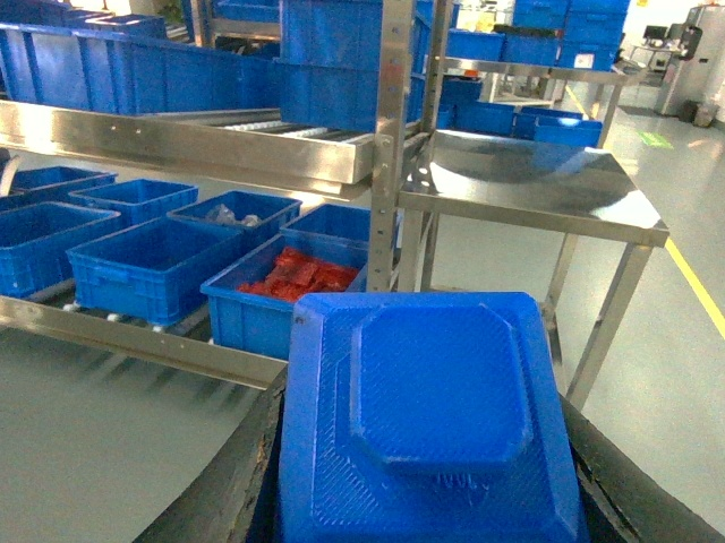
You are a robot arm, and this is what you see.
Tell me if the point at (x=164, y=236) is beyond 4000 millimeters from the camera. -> nope
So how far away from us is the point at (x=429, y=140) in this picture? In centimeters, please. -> Its depth is about 139.4 centimeters.
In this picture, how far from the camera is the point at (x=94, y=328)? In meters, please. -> 1.242 meters.
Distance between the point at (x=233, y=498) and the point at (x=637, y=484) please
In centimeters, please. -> The distance is about 5.7 centimeters.
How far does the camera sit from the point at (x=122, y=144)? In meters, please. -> I'd estimate 0.906 meters.
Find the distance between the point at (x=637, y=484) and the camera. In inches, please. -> Depth: 2.6 inches.
